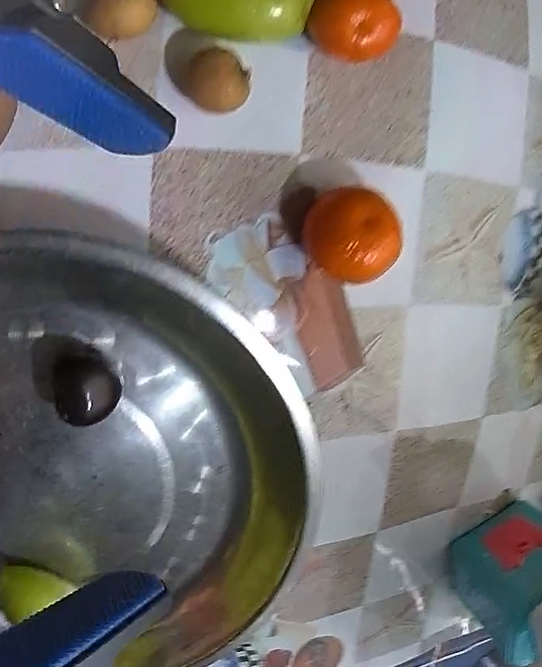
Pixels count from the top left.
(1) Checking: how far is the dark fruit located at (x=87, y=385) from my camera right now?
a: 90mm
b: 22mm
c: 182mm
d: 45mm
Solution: c: 182mm
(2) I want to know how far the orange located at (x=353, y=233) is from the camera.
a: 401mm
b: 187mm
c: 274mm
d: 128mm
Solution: b: 187mm
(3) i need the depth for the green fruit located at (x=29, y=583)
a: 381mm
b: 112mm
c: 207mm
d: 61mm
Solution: c: 207mm
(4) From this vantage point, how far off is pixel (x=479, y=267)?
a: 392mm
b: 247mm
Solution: b: 247mm
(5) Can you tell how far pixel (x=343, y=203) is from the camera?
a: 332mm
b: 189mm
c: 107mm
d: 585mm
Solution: b: 189mm
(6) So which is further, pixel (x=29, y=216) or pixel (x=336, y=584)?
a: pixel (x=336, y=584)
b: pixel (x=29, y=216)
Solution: a: pixel (x=336, y=584)
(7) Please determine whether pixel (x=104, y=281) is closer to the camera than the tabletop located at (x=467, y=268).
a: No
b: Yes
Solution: b: Yes
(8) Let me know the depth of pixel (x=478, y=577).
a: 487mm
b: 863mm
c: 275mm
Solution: c: 275mm
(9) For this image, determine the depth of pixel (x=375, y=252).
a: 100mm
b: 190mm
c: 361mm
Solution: b: 190mm
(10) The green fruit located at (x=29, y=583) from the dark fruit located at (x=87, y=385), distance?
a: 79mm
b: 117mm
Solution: b: 117mm
